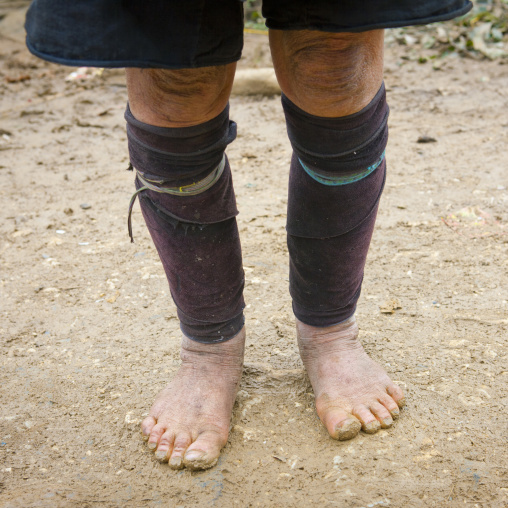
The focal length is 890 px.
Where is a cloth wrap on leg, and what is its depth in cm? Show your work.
Pixel: (332, 206)
Opposite edges: (320, 326), (382, 86)
Span in the image = √((382 − 320)² + (326 − 86)²) = 248 px
True span ≈ 29.0 cm
Distance from the camera = focal length × true span / span in the image = 890 × 29.0 / 248 = 104.1 cm
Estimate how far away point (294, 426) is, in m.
1.089
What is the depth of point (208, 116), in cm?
95.1
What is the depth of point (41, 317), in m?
1.368
